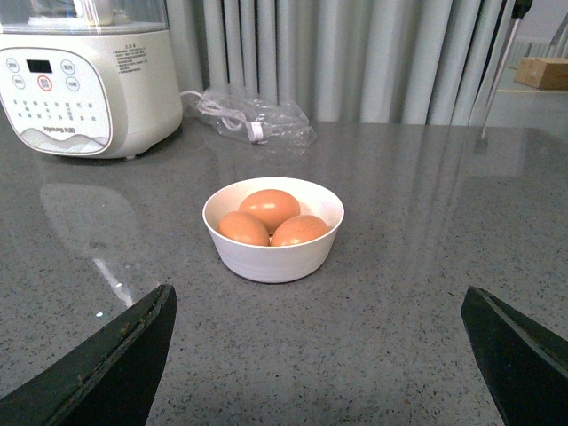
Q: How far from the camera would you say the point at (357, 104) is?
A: Depth: 0.714 m.
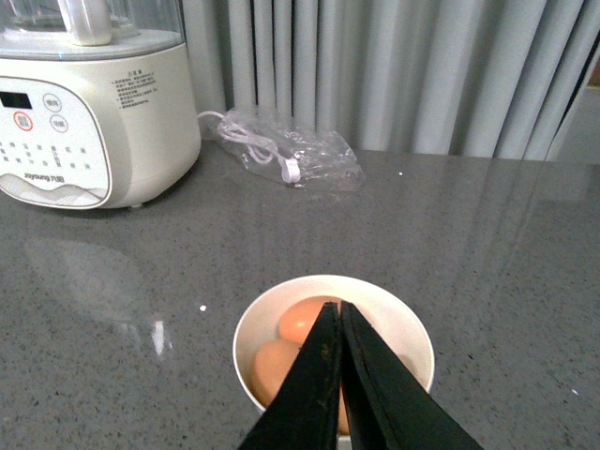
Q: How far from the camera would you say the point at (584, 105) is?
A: Depth: 0.559 m.
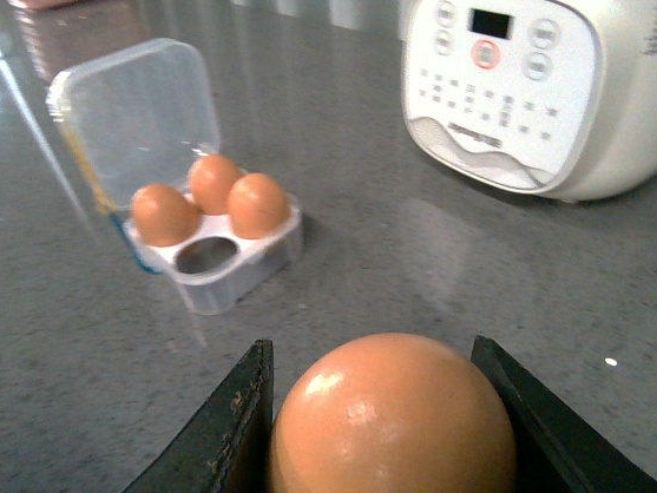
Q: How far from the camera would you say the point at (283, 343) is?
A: Depth: 0.282 m.
